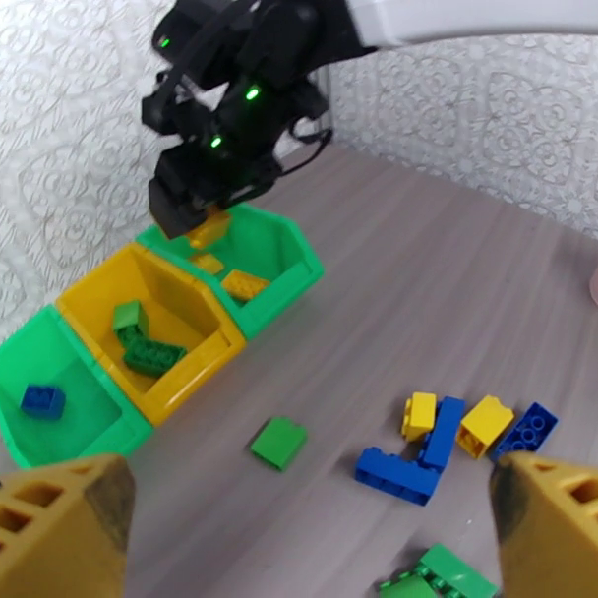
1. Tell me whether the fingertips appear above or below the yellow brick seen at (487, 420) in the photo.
below
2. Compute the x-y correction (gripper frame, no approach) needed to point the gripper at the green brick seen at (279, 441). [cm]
left by 2.0 centimeters, then down by 18.0 centimeters
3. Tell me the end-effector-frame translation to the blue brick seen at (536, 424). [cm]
right by 20.5 centimeters, then down by 16.3 centimeters, then forward by 15.2 centimeters
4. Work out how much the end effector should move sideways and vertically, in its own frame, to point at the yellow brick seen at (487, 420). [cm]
right by 15.0 centimeters, then down by 15.0 centimeters
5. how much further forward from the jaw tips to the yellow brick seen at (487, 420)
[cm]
15.5 centimeters
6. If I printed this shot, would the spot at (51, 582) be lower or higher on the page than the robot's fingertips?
lower
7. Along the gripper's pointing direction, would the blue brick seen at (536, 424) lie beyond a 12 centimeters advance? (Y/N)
Y
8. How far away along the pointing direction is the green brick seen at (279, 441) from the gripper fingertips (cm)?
17.1 centimeters
